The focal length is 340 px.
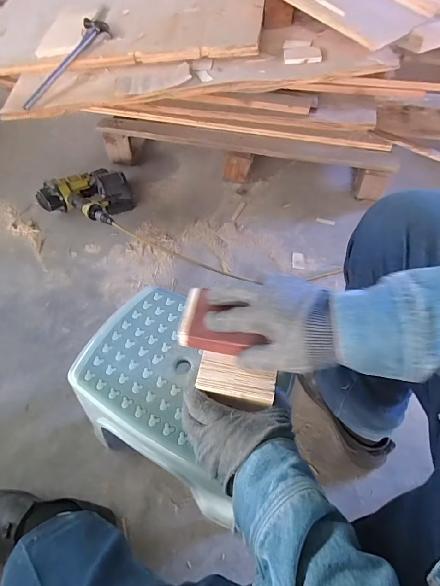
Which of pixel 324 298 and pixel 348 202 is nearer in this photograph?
pixel 324 298

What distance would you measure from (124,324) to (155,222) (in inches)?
24.26

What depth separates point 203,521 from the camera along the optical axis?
657 millimetres

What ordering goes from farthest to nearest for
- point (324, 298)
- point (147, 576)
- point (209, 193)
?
point (209, 193), point (147, 576), point (324, 298)

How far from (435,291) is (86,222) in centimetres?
104.3

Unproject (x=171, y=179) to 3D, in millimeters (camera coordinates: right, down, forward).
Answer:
(-171, -402, 1219)

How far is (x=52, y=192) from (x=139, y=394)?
843 mm

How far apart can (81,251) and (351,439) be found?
898 mm

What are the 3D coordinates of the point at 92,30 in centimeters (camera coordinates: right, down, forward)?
(-35.9, -74.0, 96.7)

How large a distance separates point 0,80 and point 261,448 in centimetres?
128.5

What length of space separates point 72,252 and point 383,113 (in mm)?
1036

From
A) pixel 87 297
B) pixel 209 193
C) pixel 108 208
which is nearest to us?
pixel 87 297

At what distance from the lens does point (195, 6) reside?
3.324ft

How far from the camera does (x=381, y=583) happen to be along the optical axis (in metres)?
0.238

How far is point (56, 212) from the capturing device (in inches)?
44.14

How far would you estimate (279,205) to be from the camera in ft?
3.835

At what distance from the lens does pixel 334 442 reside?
2.402ft

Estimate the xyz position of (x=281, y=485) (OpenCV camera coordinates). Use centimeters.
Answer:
(5.6, 17.5, 31.1)

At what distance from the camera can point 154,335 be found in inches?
21.47

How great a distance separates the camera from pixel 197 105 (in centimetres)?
96.6

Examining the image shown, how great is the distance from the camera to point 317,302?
0.356 meters

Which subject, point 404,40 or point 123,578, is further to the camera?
point 404,40

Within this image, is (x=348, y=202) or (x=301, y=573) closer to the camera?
(x=301, y=573)
